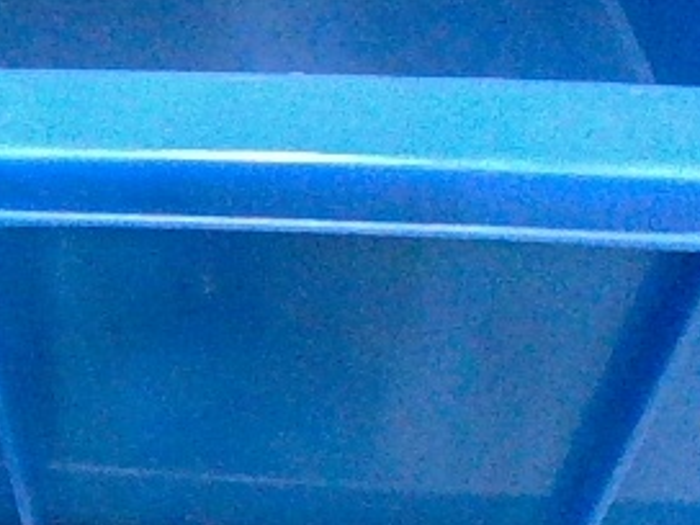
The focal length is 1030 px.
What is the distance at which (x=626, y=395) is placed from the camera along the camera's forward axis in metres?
0.217

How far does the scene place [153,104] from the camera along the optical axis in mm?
154

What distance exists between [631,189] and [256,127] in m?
0.055

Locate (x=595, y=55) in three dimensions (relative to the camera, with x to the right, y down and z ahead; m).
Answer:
(0.107, -0.092, 0.465)

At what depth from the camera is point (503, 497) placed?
0.839 ft

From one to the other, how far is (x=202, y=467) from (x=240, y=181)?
0.114 m

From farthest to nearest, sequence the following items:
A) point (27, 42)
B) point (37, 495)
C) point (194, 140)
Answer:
point (27, 42) → point (37, 495) → point (194, 140)

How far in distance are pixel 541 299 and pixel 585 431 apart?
0.159 feet

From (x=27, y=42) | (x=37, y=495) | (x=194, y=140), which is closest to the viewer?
(x=194, y=140)

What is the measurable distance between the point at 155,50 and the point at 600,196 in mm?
331

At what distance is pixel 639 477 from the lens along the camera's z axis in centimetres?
24.8

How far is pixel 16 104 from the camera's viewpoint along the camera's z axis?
0.500ft

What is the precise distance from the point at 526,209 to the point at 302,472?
0.113 metres

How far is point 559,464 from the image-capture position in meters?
0.244

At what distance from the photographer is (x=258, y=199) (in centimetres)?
15.3

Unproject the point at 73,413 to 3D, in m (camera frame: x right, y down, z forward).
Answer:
(-0.062, 0.034, 0.227)

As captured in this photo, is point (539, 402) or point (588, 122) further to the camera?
point (539, 402)

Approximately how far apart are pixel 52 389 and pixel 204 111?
3.66 inches

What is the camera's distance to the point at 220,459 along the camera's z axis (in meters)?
0.244

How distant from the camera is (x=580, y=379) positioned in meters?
0.218

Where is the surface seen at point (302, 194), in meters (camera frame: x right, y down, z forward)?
(-0.007, -0.010, 0.153)

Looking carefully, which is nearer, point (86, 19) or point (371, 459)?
point (371, 459)

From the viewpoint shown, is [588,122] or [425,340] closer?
[588,122]
